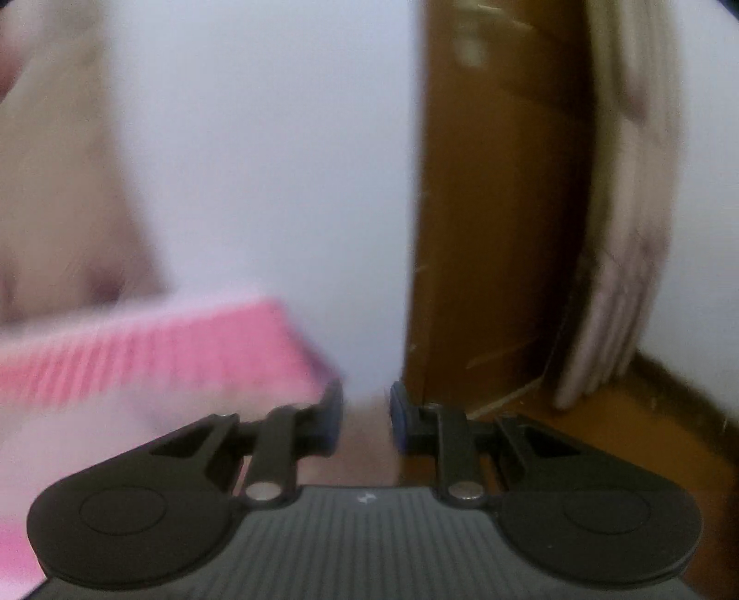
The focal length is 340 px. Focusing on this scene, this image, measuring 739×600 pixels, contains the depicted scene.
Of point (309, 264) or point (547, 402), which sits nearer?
point (309, 264)

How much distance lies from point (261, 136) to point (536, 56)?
547mm

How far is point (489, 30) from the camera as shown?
16.32 inches

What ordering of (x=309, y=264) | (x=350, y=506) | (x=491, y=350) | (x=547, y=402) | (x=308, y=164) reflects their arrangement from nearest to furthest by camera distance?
(x=350, y=506) < (x=308, y=164) < (x=309, y=264) < (x=491, y=350) < (x=547, y=402)

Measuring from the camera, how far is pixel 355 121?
39.9 cm

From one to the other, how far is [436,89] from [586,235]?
0.52 metres

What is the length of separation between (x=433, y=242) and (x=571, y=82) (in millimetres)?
513

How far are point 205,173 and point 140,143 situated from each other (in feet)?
0.30

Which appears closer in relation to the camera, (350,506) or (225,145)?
(350,506)

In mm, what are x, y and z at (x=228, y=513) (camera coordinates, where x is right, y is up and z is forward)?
(-24, -36, 47)

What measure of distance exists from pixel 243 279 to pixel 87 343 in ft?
0.72

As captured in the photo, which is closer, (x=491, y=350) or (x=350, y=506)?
(x=350, y=506)

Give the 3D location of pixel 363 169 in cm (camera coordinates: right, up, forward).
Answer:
(-0.5, 18.1, 43.4)

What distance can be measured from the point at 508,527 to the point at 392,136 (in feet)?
1.55

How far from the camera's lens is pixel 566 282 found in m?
0.80

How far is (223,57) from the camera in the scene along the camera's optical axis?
0.29 metres

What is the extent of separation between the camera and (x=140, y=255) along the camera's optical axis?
13.42 inches

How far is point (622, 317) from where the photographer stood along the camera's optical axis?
0.79 metres

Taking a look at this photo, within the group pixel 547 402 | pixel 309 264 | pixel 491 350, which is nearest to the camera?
pixel 309 264

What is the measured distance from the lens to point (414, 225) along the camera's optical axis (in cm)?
51.2

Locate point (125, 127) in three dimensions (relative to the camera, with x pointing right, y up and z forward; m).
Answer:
(-0.270, 0.199, 0.272)

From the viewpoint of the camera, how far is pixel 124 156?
28.6cm

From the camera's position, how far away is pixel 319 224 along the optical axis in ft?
1.43
